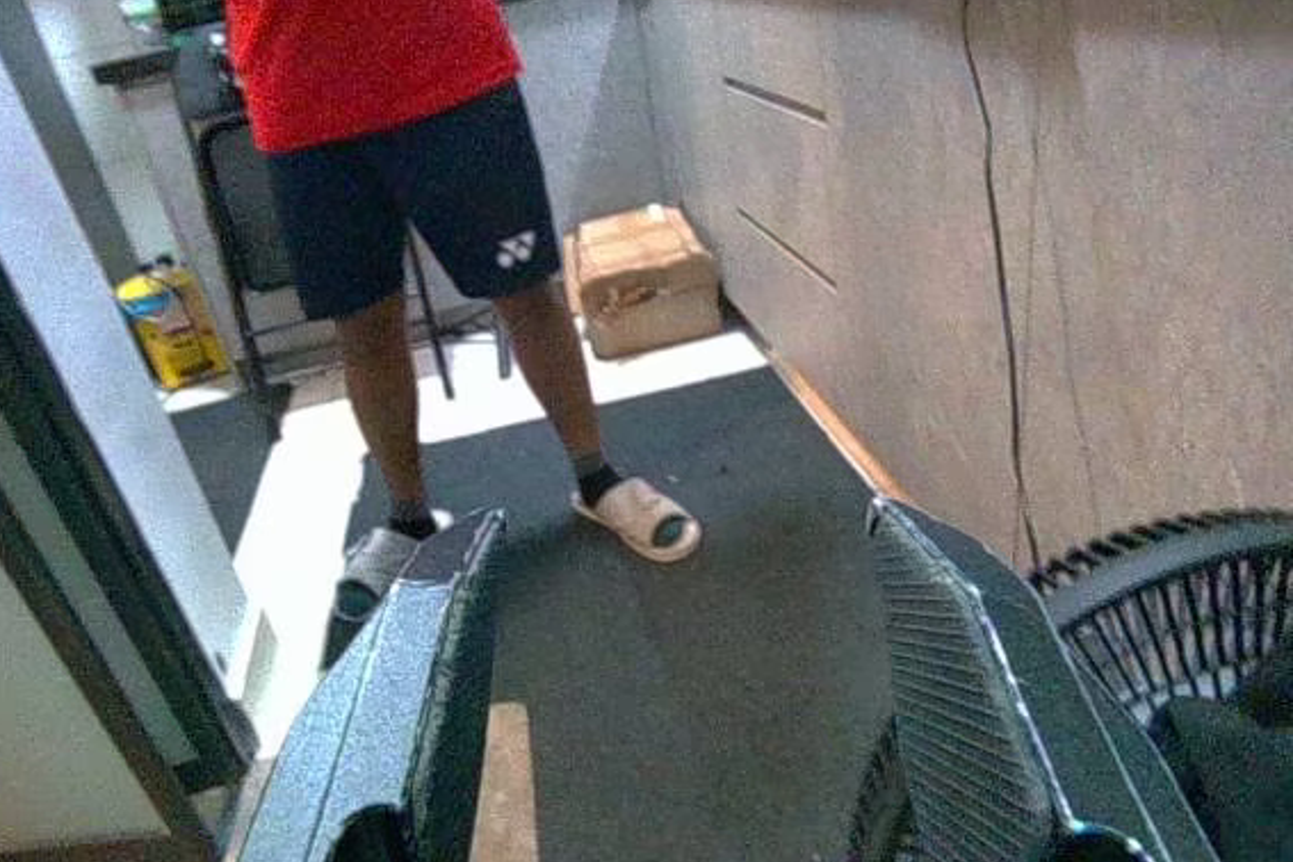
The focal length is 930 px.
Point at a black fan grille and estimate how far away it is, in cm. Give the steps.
Pixel: (1168, 607)
Opposite edges: (1152, 523), (1223, 699)
Span in pixels = √((1223 − 1152)² + (699 − 523)²) = 190 px
Actual span ≈ 7.3 cm
Depth = focal length × actual span ÷ span in pixels = 930 × 7.3 ÷ 190 = 35.7 cm
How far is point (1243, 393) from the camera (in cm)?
63.1
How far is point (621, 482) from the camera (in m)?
1.440
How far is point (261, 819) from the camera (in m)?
0.067
